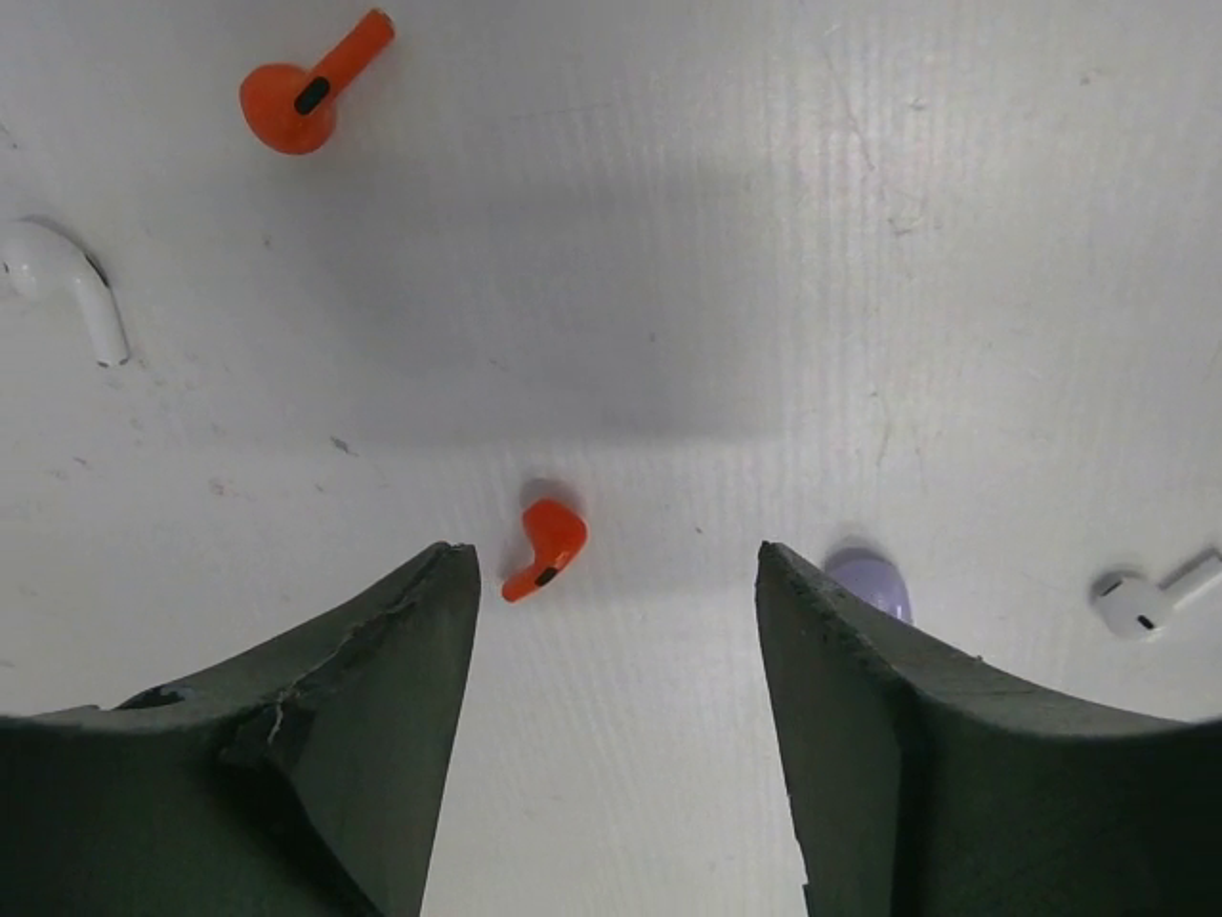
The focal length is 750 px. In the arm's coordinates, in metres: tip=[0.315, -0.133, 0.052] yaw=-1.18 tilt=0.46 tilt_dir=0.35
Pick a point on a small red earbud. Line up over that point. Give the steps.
Small red earbud: pixel (558, 533)
Spot straight below the gripper: (611, 480)
Offset right in the picture ≈ -0.013 m
Offset up in the picture ≈ -0.010 m
Picture right, in the arm's axes = (cos(yaw), sin(yaw)) = (cos(-1.18), sin(-1.18)) = (0.381, -0.925)
Picture up, in the arm's axes = (-sin(yaw), cos(yaw)) = (0.925, 0.381)
Move = offset right × picture right + offset up × picture up = -0.013 × (0.381, -0.925) + (-0.010) × (0.925, 0.381) = (-0.014, 0.008) m
New position = tip + move = (0.315, -0.133) + (-0.014, 0.008) = (0.301, -0.125) m
Length of the move = √((-0.014)² + 0.008²) = 0.016 m
Lined up to begin with (within 0.02 m)? 0.016 < 0.02, so yes
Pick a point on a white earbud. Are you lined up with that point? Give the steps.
White earbud: pixel (44, 262)
Spot straight below the gripper: (611, 480)
Offset right in the picture ≈ -0.121 m
Offset up in the picture ≈ 0.054 m
Picture right, in the arm's axes = (cos(yaw), sin(yaw)) = (cos(-1.18), sin(-1.18)) = (0.381, -0.925)
Picture up, in the arm's axes = (-sin(yaw), cos(yaw)) = (0.925, 0.381)
Move = offset right × picture right + offset up × picture up = -0.121 × (0.381, -0.925) + 0.054 × (0.925, 0.381) = (0.004, 0.132) m
New position = tip + move = (0.315, -0.133) + (0.004, 0.132) = (0.319, -0.001) m
Length of the move = √(0.004² + 0.132²) = 0.132 m
Lined up (within 0.02 m)? 0.132 ≥ 0.02, so no
